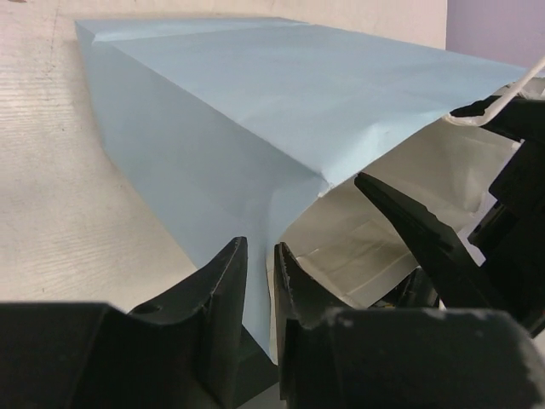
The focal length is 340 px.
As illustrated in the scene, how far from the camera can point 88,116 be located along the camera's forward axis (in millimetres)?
309

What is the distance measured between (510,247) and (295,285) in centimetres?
14.4

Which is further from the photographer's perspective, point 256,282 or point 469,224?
point 469,224

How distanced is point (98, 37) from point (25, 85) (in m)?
0.092

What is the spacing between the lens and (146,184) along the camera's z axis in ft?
0.790

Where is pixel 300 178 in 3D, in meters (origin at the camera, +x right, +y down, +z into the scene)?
(0.010, -0.010, 0.117)

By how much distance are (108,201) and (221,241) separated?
0.209 metres

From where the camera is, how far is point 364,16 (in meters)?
0.512

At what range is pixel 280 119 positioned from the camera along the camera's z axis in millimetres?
140

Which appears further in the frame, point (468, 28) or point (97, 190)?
point (468, 28)

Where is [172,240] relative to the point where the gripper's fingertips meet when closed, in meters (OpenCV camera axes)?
(-0.106, 0.019, 0.228)

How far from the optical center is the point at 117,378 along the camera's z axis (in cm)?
3.5

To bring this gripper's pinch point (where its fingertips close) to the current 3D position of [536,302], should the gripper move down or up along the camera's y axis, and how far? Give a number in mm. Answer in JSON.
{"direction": "down", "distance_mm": 25}

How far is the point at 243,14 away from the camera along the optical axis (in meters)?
0.389

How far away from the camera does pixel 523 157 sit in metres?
0.189

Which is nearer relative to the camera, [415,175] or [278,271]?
[278,271]

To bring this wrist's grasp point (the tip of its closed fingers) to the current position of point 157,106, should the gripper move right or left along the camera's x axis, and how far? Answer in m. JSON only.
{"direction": "left", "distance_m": 0.060}

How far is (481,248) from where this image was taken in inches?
7.93

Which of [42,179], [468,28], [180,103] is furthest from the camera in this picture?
[468,28]

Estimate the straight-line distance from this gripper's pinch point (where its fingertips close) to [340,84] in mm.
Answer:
94

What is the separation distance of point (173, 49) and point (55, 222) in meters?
0.195

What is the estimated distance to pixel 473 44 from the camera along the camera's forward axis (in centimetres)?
67.5

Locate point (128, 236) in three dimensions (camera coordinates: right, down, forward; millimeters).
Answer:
(-148, 29, 346)

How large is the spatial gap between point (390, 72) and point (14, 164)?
303 mm

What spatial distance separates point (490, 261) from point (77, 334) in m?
0.206

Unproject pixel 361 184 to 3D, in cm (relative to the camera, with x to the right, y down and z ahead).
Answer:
(6.3, -1.7, 23.2)

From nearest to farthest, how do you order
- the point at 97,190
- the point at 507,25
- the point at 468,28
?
the point at 97,190 < the point at 507,25 < the point at 468,28
